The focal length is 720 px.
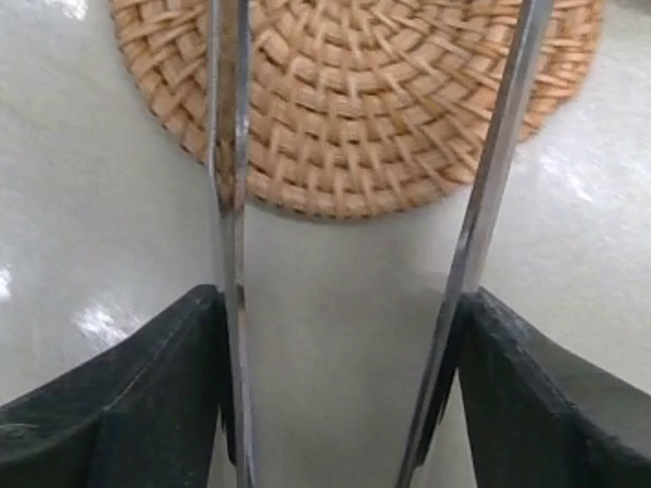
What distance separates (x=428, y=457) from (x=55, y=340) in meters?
0.085

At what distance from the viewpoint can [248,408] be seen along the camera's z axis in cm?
15.8

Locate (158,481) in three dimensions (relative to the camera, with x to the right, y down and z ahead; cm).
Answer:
(-2.3, 3.2, 10.0)

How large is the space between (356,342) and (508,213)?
4.3 cm

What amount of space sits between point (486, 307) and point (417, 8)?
0.200 feet

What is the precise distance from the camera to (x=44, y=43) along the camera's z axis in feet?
0.491

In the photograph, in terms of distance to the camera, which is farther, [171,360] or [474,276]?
[474,276]

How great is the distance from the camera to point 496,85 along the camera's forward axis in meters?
0.144

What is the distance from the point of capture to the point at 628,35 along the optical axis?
148 mm

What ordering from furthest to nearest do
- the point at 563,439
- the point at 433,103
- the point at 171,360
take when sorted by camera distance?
the point at 433,103
the point at 171,360
the point at 563,439

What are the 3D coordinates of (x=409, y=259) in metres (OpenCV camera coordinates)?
(0.018, 0.003, 0.154)

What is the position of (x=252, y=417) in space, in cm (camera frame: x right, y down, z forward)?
(-1.6, 3.8, 15.9)

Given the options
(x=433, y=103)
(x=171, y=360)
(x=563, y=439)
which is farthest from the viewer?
(x=433, y=103)

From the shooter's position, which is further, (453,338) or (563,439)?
(453,338)

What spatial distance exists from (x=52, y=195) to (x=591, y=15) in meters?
0.118

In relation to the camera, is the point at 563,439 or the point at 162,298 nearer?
the point at 563,439

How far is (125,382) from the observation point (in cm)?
9.4

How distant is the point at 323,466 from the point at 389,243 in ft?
0.169

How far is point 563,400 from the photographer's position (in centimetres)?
8.7

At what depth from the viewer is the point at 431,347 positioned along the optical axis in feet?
0.513

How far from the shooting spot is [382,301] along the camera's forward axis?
0.510 ft

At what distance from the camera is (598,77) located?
0.488 feet
